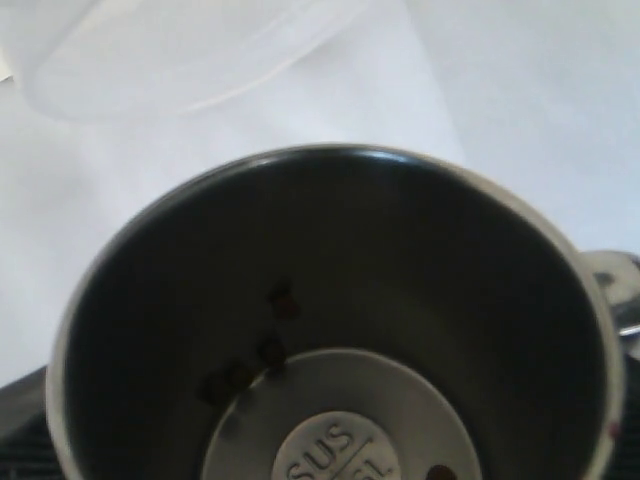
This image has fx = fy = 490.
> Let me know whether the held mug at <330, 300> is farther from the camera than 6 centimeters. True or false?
true
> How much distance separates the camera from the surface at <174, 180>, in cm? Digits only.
41.1
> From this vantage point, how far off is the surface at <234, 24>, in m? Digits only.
0.401
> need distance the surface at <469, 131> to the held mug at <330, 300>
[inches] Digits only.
11.6
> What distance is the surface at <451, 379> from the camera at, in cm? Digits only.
11.5
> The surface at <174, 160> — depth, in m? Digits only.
0.411
